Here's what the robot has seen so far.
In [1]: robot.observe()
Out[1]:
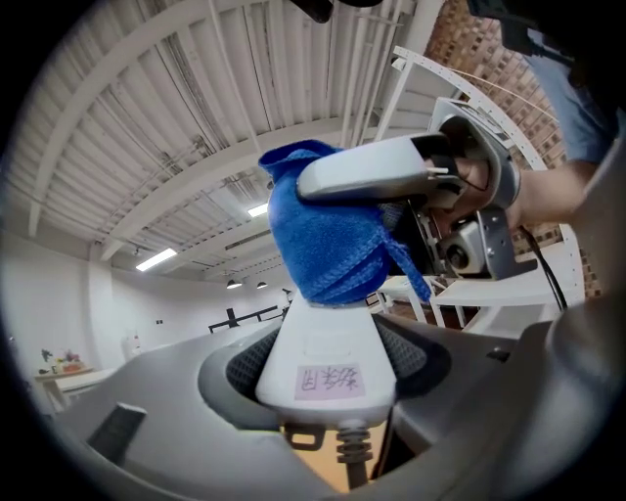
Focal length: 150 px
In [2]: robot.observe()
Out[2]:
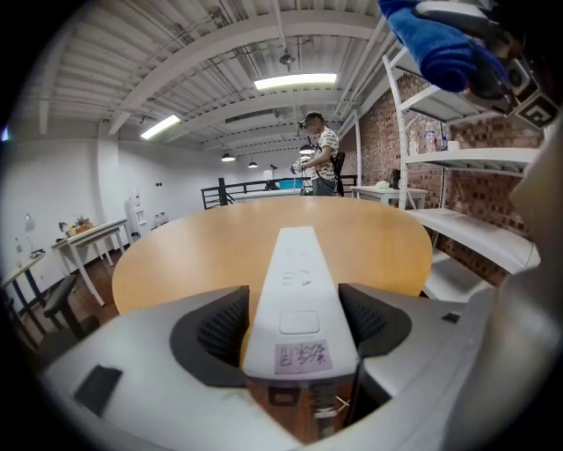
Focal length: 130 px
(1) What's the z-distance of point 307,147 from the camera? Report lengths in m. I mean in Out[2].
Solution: 3.57 metres.
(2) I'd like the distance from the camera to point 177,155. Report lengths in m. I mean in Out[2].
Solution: 3.07 metres.
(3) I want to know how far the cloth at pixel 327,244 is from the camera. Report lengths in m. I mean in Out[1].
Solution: 0.10 metres.
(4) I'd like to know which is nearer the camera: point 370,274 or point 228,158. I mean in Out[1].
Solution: Point 370,274.
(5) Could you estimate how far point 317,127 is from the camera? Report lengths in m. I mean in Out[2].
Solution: 1.23 metres.
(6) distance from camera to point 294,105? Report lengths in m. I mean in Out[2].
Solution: 2.28 metres.
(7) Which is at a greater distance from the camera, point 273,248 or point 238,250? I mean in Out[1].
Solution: Point 273,248.
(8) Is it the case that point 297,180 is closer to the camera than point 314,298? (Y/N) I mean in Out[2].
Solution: N.
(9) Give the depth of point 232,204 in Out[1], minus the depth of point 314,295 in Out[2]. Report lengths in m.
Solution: 2.39 metres.
